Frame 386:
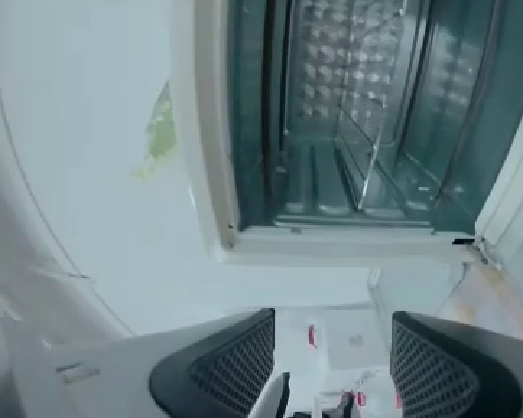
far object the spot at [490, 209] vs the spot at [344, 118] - the spot at [344, 118]
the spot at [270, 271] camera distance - 814 mm
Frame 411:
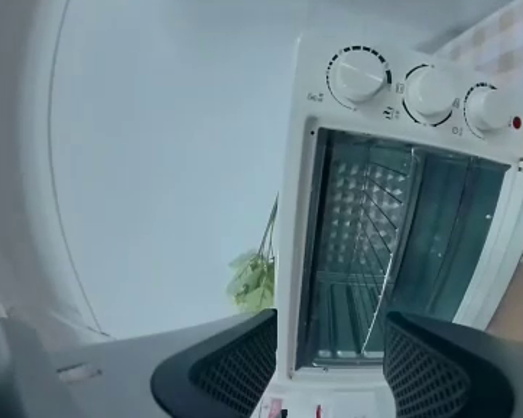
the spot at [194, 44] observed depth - 550 mm
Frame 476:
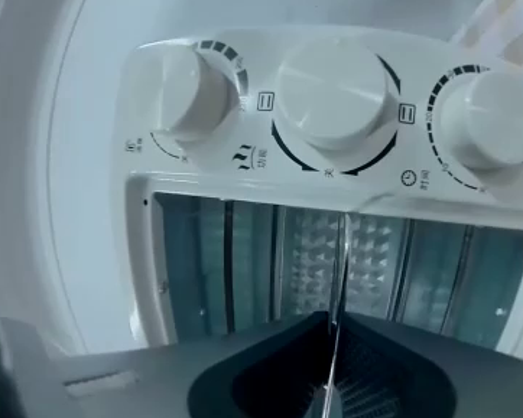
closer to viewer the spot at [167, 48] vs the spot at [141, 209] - the spot at [167, 48]
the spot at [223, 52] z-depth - 86 mm
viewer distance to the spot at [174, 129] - 81 mm
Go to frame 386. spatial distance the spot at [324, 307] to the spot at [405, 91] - 920 mm
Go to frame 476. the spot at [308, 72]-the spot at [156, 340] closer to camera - the spot at [308, 72]
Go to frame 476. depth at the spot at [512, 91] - 36 mm
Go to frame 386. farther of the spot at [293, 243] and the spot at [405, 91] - the spot at [405, 91]
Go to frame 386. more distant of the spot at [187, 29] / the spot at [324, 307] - the spot at [324, 307]
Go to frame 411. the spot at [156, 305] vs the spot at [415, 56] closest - the spot at [415, 56]
